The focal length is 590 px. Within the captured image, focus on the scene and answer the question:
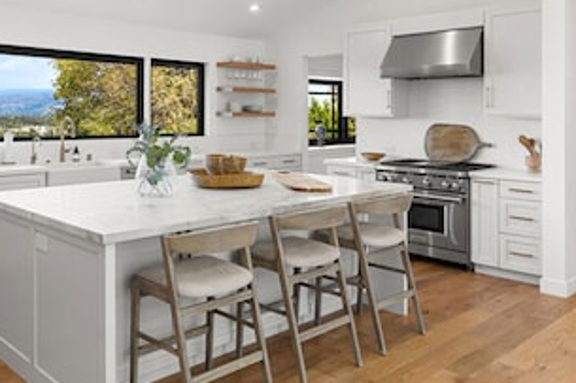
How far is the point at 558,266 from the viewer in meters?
4.68

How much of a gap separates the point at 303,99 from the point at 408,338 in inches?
160

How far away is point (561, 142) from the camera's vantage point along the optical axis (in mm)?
4565

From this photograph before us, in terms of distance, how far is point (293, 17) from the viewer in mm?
7049

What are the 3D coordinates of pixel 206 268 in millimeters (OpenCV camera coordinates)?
(-375, 342, 2677)

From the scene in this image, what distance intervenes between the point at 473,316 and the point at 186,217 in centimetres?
234

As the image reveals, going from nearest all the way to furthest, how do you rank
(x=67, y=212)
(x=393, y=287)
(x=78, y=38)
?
(x=67, y=212) < (x=393, y=287) < (x=78, y=38)

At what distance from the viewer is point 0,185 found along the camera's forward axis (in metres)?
4.29

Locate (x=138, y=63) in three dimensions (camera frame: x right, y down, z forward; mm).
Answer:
(-1617, -1392, 6102)

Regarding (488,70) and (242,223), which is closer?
(242,223)

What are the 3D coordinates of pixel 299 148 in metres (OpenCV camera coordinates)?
(0.11, -0.55, 7.32)

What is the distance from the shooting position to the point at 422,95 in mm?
6167

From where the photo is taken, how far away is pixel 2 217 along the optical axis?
112 inches

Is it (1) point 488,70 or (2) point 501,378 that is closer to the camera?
(2) point 501,378

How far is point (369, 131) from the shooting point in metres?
6.51

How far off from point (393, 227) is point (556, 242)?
1.46 metres

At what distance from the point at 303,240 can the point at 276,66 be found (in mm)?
4440

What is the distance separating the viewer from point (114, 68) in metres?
5.89

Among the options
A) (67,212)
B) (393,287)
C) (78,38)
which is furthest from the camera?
(78,38)

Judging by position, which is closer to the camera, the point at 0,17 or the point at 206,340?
the point at 206,340

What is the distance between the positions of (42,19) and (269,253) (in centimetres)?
343

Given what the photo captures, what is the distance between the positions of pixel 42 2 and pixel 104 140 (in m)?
1.55

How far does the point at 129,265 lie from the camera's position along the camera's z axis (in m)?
2.70
